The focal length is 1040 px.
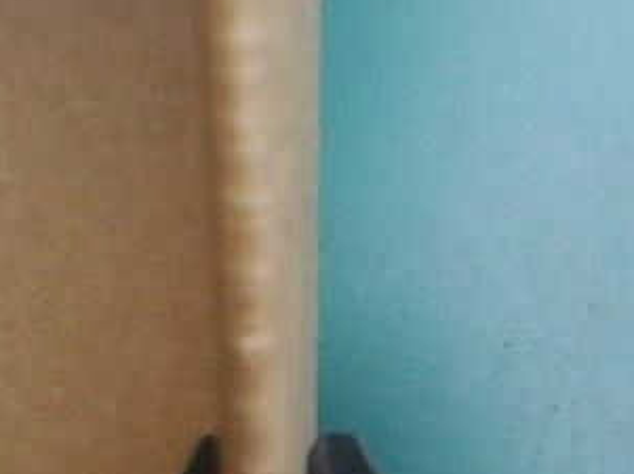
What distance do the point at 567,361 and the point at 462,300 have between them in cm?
4.3

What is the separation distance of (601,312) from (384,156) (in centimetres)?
10.1

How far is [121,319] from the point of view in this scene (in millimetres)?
181

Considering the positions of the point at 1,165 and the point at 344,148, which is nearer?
the point at 1,165

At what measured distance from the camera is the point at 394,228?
1.334 feet

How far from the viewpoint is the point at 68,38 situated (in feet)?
0.560

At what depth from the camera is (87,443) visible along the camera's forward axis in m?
0.186

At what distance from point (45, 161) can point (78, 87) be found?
0.014 metres

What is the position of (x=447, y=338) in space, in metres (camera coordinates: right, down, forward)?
(0.049, 0.038, 0.391)

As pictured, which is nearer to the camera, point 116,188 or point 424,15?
point 116,188

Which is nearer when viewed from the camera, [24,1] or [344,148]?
[24,1]

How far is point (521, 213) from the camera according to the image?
40.1 centimetres

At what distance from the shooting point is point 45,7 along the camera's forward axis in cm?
17.0

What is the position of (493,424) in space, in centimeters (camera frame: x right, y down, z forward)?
(6.4, 6.8, 37.9)

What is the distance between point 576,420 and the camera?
1.234 ft

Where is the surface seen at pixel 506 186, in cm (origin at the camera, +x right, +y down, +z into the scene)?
(7.3, -1.9, 40.5)

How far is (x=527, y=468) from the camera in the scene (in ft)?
1.225

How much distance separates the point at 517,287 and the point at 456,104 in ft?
0.258

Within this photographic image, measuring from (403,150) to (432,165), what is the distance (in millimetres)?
13

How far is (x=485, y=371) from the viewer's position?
1.264 feet

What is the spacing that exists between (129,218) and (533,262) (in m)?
0.246
